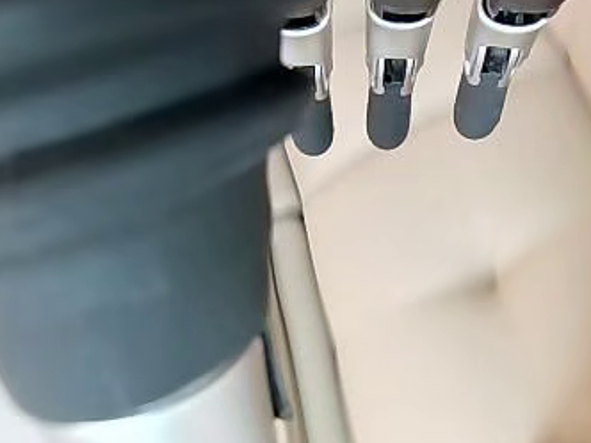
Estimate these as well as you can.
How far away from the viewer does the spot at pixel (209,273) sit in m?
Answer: 0.063 m
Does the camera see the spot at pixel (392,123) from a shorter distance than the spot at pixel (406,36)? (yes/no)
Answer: no
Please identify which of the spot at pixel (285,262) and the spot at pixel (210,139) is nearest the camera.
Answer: the spot at pixel (210,139)
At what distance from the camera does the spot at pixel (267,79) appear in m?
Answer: 0.057 m
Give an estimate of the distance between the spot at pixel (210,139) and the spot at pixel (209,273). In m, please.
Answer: 0.016 m
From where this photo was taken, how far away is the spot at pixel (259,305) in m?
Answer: 0.073 m
